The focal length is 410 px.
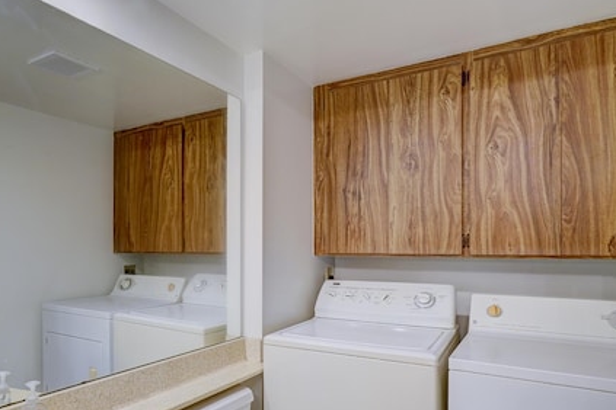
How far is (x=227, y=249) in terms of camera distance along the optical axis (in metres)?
1.92

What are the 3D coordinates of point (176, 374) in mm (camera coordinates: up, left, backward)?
(-669, 518, -1517)

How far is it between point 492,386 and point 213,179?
1435mm

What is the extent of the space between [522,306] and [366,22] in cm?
142

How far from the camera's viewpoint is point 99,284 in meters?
1.52

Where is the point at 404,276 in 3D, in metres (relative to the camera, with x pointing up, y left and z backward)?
(-0.42, -0.54, -2.42)

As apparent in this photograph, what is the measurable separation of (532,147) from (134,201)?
1.75m

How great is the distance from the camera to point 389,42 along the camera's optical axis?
199cm

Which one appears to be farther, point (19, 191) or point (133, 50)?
point (133, 50)

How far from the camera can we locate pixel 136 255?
5.61ft

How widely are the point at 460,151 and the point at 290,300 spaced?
1100mm

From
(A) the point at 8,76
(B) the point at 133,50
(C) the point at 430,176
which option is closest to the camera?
(A) the point at 8,76

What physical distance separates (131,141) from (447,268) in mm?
1738

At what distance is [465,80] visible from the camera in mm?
2104

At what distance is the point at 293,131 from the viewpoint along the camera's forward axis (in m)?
2.23

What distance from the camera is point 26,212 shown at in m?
1.25

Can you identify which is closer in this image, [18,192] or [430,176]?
[18,192]

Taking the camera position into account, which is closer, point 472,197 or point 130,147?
point 130,147

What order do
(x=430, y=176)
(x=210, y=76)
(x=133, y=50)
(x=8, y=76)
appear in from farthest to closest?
(x=430, y=176)
(x=210, y=76)
(x=133, y=50)
(x=8, y=76)

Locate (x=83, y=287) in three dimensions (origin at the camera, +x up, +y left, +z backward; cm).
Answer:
(-31, 85, -144)

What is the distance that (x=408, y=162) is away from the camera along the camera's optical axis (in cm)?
220

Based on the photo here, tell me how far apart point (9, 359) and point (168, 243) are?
83cm

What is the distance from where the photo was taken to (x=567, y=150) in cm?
191
